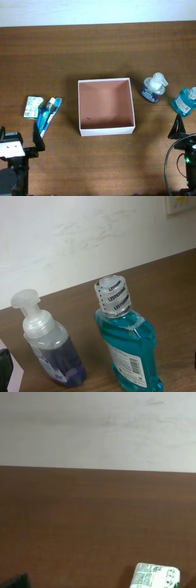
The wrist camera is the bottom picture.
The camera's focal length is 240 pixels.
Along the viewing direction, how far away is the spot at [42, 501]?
approximately 20.6 in

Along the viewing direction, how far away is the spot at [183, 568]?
approximately 12.3 in

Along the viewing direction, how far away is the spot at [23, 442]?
approximately 26.5 in

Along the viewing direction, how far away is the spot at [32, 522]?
approximately 18.0 in

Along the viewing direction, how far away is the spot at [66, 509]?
approximately 19.2 in

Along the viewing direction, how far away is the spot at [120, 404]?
approximately 22.0 in

